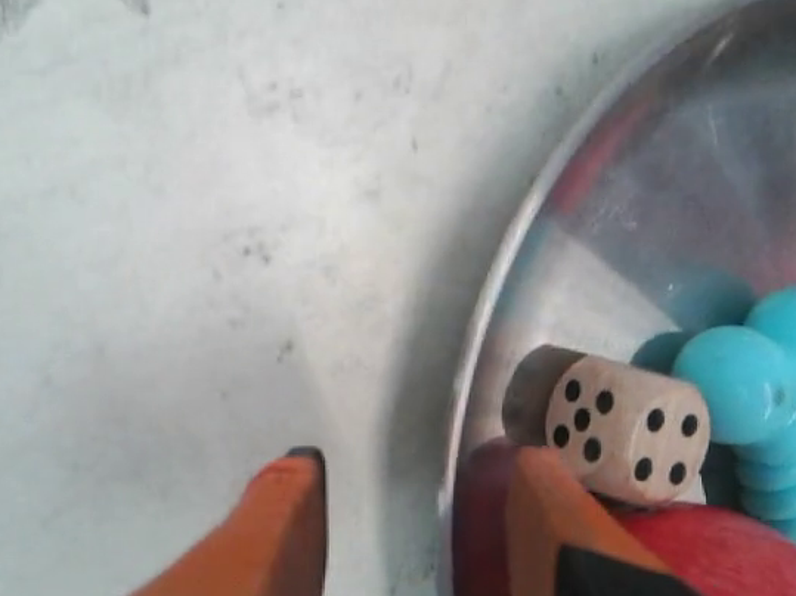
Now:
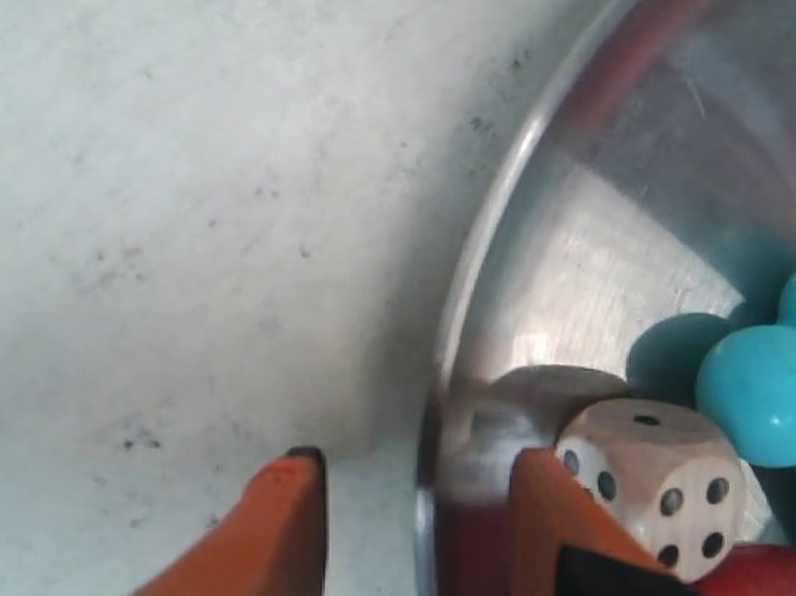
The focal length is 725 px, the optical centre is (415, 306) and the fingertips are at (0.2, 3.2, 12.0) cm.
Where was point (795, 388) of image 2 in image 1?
[758, 368]
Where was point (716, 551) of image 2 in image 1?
[680, 479]
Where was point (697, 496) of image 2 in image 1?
[674, 422]
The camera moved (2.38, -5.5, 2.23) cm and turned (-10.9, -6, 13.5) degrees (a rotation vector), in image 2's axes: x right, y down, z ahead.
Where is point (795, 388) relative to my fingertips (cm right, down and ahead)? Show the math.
In image 1: (758, 368)
Lens distortion: small
Without the rotation = (758, 368) rotated by (10.9, 6, -13.5) degrees = (850, 133)
Disparity in y = 133 - 388 = -255 px
Pixels from centre = 133 - 306 = -173 px
Depth = (focal length * move down - pixels from centre * move ahead) / disparity = (725 * (-5.5) - (-173) * 2.23) / (-255) = (-3987.5 - (-385.79)) / (-255) = -3601.71 / (-255) = 14.1 cm
Right of the camera = (x - centre x) * depth / focal length = (795 - 415) * 14.1 / 725 = 7.4 cm
Down from the camera = (y - centre y) * depth / focal length = (388 - 306) * 14.1 / 725 = 1.6 cm
From the fingertips = (right, down, depth) - fingertips = (7.4, 1.6, 14.1) - (0.2, 3.2, 12.0) = (7.2, -1.6, 2.1) cm
Between the fingers? no
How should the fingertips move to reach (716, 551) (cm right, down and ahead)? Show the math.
In image 1: (680, 479)
Lens distortion: small
Without the rotation = (680, 479) rotated by (10.9, 6, -13.5) degrees = (782, 267)
Disparity in y = 267 - 551 = -284 px
Pixels from centre = 267 - 306 = -39 px
Depth = (focal length * move down - pixels from centre * move ahead) / disparity = (725 * (-5.5) - (-39) * 2.23) / (-284) = (-3987.5 - (-86.97)) / (-284) = -3900.53 / (-284) = 13.7 cm
Right of the camera = (x - centre x) * depth / focal length = (716 - 415) * 13.7 / 725 = 5.7 cm
Down from the camera = (y - centre y) * depth / focal length = (551 - 306) * 13.7 / 725 = 4.6 cm
From the fingertips = (right, down, depth) - fingertips = (5.7, 4.6, 13.7) - (0.2, 3.2, 12.0) = (5.5, 1.4, 1.7) cm
Between the fingers? no
